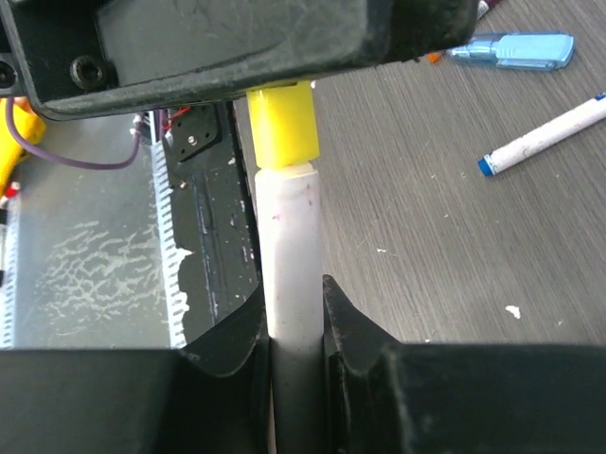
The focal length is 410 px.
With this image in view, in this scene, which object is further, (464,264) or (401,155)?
(401,155)

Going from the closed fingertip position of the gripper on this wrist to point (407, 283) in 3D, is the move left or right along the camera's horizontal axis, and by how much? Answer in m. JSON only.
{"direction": "right", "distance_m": 0.083}

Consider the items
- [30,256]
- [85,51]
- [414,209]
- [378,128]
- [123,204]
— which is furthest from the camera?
[30,256]

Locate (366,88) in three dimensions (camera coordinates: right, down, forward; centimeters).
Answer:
(5.9, -12.8, 37.7)

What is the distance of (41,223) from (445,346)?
747 mm

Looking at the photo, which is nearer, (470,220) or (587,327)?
(587,327)

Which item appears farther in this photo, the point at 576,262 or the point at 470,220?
the point at 470,220

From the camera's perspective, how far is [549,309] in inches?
10.29

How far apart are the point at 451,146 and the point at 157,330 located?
1.159 feet

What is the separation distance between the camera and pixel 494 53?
1.008ft

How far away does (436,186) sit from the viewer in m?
0.32

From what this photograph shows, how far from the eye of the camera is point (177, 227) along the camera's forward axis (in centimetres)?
47.0

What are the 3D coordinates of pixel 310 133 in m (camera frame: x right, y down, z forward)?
(0.002, -0.019, 0.085)

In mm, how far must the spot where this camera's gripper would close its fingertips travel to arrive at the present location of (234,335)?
63

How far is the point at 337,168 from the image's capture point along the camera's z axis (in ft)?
1.23

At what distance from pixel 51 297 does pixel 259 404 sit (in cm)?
62.2

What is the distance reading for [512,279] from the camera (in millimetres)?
277

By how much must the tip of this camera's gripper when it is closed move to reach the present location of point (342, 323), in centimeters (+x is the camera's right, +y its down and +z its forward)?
(1.1, 0.2, -5.5)

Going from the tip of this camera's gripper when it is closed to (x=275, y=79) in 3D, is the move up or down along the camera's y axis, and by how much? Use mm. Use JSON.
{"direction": "up", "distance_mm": 41}

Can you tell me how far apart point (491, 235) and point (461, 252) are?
0.02 meters

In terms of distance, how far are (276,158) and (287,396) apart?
0.05 meters

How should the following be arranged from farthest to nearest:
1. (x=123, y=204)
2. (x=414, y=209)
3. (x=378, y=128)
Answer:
(x=123, y=204), (x=378, y=128), (x=414, y=209)

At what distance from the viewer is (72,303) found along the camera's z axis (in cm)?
55.2

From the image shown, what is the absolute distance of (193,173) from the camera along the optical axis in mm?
476

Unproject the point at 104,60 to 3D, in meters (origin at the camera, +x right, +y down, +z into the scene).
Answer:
(-0.045, -0.038, 0.093)

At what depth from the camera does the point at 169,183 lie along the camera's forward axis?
0.50 m

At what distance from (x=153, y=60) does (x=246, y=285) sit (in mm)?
333
